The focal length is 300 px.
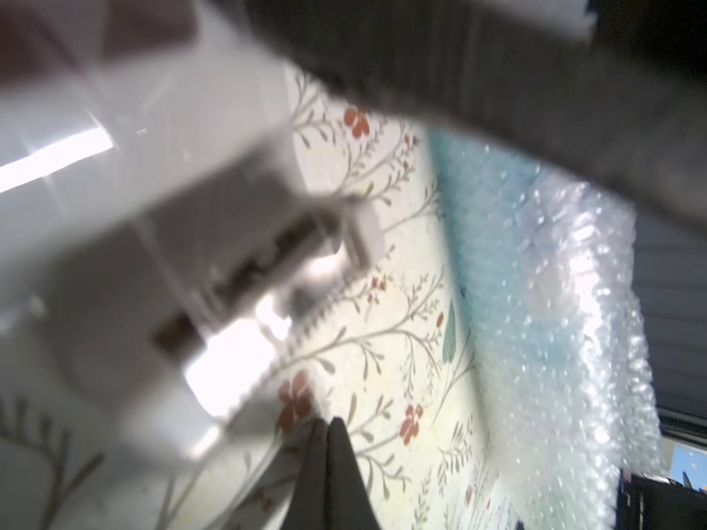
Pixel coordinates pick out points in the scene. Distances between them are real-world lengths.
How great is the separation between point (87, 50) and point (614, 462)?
0.261 m

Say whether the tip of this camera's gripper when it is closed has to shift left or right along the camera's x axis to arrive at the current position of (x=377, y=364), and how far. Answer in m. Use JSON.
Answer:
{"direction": "right", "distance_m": 0.018}

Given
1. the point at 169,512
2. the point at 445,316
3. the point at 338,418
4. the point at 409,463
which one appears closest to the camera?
the point at 169,512

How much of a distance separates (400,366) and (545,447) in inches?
4.58

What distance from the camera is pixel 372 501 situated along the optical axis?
122 mm

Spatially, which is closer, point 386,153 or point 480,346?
point 386,153

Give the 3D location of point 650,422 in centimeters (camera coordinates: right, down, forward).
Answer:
(18.1, 9.1, 20.0)

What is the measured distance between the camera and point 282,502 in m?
0.087

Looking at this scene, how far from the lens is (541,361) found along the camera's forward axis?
0.511ft

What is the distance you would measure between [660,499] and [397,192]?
382 mm

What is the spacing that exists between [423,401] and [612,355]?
0.087 metres

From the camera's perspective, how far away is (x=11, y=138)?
1.57 inches

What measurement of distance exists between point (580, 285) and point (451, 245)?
0.055 metres

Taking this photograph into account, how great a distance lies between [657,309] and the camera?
0.489 metres

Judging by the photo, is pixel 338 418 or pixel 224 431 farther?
pixel 338 418

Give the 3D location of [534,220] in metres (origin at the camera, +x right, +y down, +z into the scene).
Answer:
(0.071, -0.017, 0.125)

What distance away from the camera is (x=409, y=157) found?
13.0 centimetres

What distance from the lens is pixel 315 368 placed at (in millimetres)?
95

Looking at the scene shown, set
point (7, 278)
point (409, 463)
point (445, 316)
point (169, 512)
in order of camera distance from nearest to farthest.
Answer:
point (7, 278) < point (169, 512) < point (409, 463) < point (445, 316)

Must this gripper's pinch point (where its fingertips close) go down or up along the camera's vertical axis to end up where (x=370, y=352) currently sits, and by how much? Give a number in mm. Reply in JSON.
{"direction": "up", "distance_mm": 19}

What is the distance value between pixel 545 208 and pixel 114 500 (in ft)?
0.501

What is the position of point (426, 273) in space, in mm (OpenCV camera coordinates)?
(34, 4, 146)

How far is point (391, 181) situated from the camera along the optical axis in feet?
0.397

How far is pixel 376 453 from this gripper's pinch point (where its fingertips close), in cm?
3.9

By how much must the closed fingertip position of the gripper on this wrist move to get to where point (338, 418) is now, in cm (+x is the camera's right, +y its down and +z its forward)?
(0.4, -0.6, -0.3)

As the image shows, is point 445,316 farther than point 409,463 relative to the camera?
Yes

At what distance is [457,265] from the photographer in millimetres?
165
